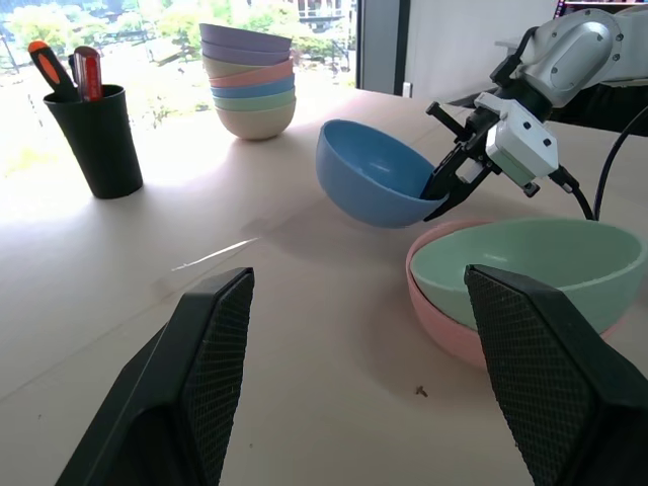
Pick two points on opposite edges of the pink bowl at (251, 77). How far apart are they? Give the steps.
Actual span ≈ 11.4 cm
Edges: (213, 86), (291, 68)
Apparent span = √((291 - 213)² + (86 - 68)²) = 80 px
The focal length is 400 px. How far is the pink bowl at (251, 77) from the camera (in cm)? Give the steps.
Distance from the camera = focal length × actual span / apparent span = 400 × 11.4 / 80 = 57.0 cm
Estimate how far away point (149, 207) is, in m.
0.463
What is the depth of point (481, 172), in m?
0.333
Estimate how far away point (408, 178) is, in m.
0.393
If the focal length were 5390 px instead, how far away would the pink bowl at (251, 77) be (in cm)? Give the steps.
Distance from the camera = focal length × actual span / apparent span = 5390 × 11.4 / 80 = 768.1 cm
